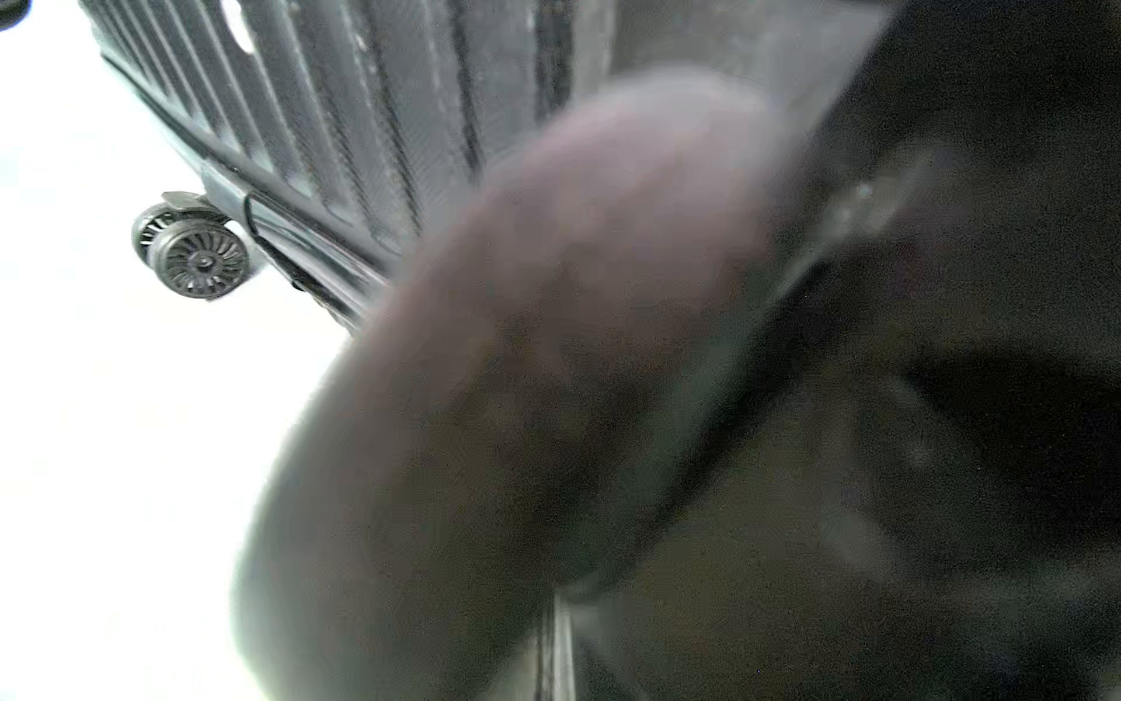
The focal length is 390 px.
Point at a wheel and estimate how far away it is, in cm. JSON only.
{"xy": [196, 254], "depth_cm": 26.8}
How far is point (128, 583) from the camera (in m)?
0.19
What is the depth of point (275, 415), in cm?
23.3
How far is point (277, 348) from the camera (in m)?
0.26
